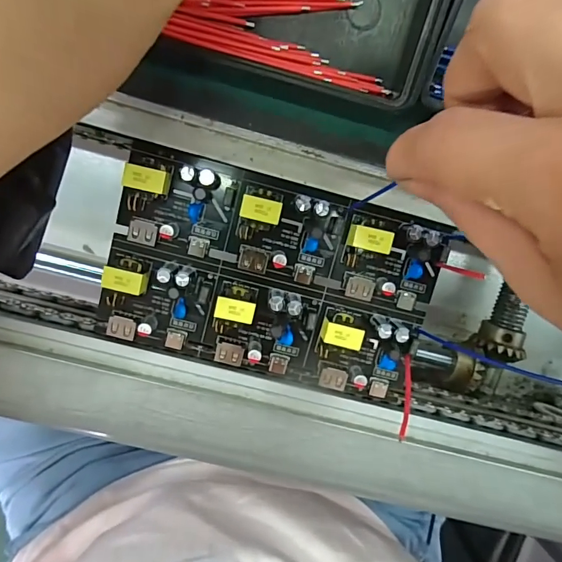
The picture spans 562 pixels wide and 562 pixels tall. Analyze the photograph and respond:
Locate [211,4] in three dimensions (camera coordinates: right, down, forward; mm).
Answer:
(-26, -104, 154)

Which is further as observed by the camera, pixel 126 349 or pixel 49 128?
pixel 126 349

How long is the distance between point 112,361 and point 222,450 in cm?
6.7

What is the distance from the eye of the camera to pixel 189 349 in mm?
205

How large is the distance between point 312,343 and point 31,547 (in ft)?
0.993

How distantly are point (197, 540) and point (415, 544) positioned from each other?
238mm

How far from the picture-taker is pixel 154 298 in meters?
0.199

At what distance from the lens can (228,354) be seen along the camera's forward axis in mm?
199

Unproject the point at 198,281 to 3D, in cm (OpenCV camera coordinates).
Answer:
(-3.9, 0.0, 19.8)

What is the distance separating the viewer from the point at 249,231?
19.6cm

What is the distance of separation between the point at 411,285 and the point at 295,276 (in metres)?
0.057

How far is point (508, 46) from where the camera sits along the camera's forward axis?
9.6 cm

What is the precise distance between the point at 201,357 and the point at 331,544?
0.147 meters

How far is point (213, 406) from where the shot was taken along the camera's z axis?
0.642 ft

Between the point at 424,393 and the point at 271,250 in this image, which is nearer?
the point at 271,250

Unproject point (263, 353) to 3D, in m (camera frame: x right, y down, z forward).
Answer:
(-0.009, 0.036, 0.206)

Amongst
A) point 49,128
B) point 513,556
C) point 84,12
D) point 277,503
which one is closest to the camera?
point 84,12

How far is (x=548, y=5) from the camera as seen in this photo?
0.294 ft

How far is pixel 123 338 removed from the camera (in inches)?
7.65

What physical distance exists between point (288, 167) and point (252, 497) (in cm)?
22.5

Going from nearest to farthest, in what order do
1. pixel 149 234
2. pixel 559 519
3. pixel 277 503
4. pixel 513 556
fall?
pixel 149 234 < pixel 559 519 < pixel 277 503 < pixel 513 556

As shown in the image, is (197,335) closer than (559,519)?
Yes

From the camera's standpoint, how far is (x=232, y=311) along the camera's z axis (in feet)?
0.621
